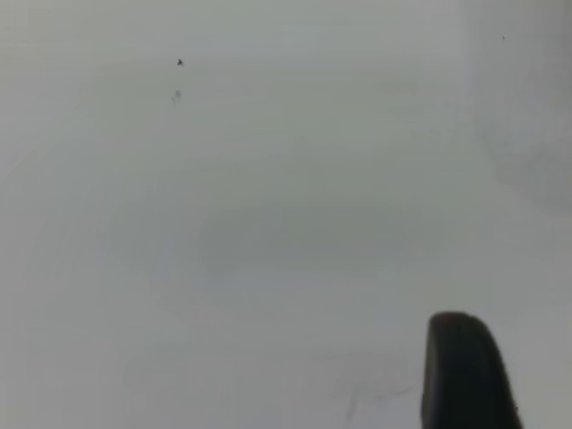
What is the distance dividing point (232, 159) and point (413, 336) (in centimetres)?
36.5

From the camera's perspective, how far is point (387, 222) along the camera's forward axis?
46.2 cm

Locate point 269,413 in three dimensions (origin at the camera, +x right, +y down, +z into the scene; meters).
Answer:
(-0.007, 0.092, 0.424)

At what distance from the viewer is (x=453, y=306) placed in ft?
1.451

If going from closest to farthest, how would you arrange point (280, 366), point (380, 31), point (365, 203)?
point (280, 366) < point (365, 203) < point (380, 31)

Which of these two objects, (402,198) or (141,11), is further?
(141,11)

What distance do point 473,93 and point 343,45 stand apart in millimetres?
78

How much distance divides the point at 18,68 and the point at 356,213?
0.682 feet

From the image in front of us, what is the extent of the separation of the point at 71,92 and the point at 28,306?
0.405 ft

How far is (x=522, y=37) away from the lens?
0.507 m

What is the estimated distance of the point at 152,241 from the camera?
461 millimetres

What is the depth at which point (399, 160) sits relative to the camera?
0.476 meters

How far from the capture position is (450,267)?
451 millimetres

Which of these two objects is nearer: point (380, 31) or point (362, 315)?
point (362, 315)

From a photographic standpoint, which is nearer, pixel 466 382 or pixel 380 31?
pixel 466 382

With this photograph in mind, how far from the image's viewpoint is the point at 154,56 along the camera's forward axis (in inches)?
20.00

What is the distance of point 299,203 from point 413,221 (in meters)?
0.059

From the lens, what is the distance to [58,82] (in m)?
0.503

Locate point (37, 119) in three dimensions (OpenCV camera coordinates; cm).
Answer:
(-13.5, -5.2, 49.3)

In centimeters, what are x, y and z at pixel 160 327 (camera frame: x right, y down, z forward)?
(-6.1, 5.5, 44.3)

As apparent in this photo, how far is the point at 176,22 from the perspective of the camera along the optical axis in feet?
1.697

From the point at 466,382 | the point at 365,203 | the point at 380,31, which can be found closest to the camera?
the point at 466,382

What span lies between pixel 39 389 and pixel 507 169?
0.846 ft
